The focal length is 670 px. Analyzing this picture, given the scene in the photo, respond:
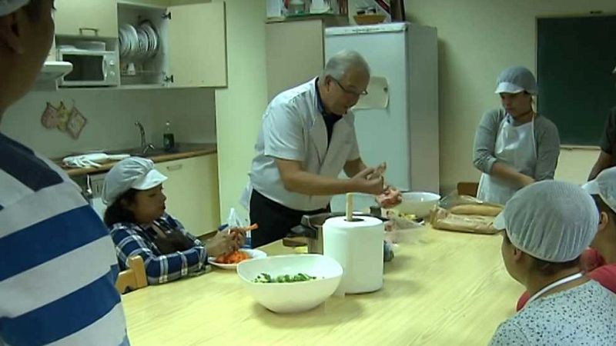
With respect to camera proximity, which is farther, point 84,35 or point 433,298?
point 84,35

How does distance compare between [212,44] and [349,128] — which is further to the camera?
[212,44]

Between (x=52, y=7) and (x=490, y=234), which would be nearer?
(x=52, y=7)

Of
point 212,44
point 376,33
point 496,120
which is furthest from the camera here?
point 212,44

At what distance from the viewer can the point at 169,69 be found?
18.2 feet

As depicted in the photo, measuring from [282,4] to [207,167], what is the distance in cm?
154

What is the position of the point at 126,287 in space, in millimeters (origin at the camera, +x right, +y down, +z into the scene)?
(-559, 355, 2059)

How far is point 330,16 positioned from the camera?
462 cm

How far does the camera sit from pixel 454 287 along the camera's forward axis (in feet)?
6.66

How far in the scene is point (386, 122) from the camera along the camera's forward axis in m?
4.36

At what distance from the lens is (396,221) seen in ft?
8.75

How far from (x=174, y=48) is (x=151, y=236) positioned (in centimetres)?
337

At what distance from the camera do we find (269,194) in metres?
2.97

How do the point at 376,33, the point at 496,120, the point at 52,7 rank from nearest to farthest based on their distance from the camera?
1. the point at 52,7
2. the point at 496,120
3. the point at 376,33

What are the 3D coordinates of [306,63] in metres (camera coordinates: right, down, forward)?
(-0.01, -0.77, 4.66)

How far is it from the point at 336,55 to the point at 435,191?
84.9 inches

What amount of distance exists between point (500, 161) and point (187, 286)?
6.86ft

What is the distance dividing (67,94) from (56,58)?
2.26ft

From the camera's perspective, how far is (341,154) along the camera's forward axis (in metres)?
3.03

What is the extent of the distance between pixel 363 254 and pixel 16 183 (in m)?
1.43

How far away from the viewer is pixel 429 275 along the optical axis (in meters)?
2.16

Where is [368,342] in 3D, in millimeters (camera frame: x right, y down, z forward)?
(146, 409, 1609)

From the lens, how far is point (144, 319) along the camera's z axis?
5.90 ft
